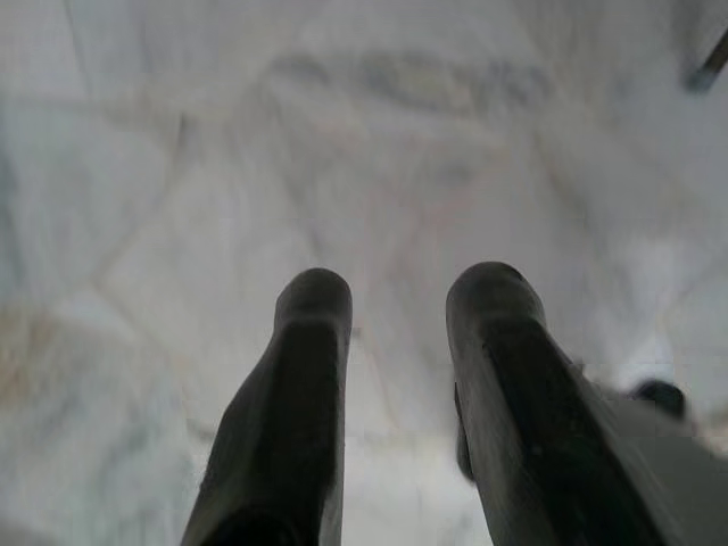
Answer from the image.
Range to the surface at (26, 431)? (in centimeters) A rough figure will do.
about 68 centimeters

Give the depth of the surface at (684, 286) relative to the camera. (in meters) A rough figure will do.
about 0.58 meters

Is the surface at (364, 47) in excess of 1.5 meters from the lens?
no

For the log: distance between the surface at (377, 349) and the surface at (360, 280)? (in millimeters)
about 94 millimeters

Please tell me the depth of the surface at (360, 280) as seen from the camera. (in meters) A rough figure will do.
about 0.62 meters

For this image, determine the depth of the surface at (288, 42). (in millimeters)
about 633 millimeters

